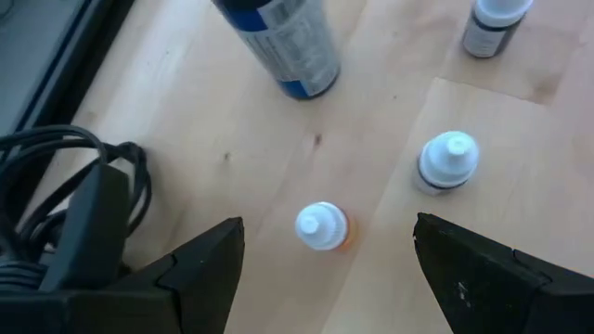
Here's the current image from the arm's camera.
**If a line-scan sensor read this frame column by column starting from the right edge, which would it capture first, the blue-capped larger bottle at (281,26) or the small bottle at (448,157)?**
The small bottle.

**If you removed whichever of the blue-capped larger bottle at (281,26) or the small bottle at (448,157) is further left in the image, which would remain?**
The small bottle.

